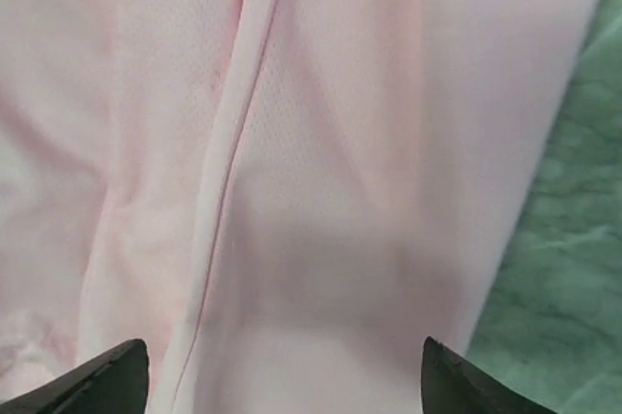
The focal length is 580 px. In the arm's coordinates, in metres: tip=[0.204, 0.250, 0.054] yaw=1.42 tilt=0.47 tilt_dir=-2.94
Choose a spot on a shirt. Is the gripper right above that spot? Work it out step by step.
Shirt: pixel (305, 229)
Going straight down, the gripper lands at: (305, 298)
Gap right in the image: about 0.000 m
Gap up in the image: about 0.023 m
Image right, in the arm's axes = (cos(yaw), sin(yaw)) = (cos(1.42), sin(1.42)) = (0.150, 0.989)
Image up, in the arm's axes = (-sin(yaw), cos(yaw)) = (-0.989, 0.150)
Move = gap right * image right + gap up * image up = 0.000 * (0.150, 0.989) + 0.023 * (-0.989, 0.150) = (-0.023, 0.003) m
Goal = tip + move = (0.204, 0.250) + (-0.023, 0.003) = (0.181, 0.253) m
Length of the move = sqrt((-0.023)^2 + 0.003^2) = 0.023 m
Lined up (within 0.02 m)? 0.023 >= 0.02, so no
